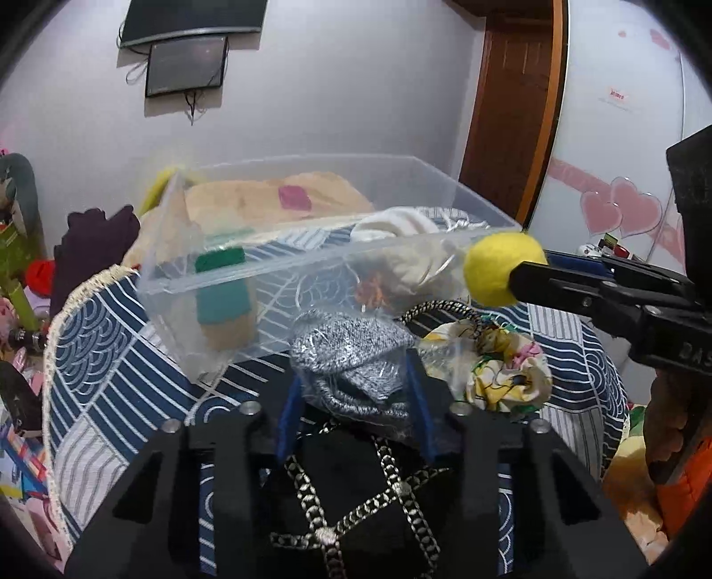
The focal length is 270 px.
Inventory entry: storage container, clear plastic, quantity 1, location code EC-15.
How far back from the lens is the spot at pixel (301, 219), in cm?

I'd say 27.7 cm.

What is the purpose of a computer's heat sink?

A heat sink draws heat away from components such as the processor to keep them from overheating.

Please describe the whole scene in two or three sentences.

A clear plastic container holding several items stands on a surface covered with a dark blue and white patterned cloth, with a silvery wrapped item and a floral fabric item in front of it. Black grippers appear at the bottom and right of the view, the latter next to a yellow ball. In the background there are a pale wall with dark panels, a brown door, a white surface decorated with pink hearts, and assorted clutter at the left.

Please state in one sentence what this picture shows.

A gripper in the foreground faces a silvery item in clear wrapping, while another black gripper at the right is beside a yellow ball, near a clear plastic container.

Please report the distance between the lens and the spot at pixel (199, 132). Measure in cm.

About 105.1 cm.

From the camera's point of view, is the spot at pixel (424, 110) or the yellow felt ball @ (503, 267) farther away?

The more distant is the spot at pixel (424, 110).

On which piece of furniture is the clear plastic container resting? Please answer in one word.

Table

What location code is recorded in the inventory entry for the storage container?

The recorded location code is EC-15.

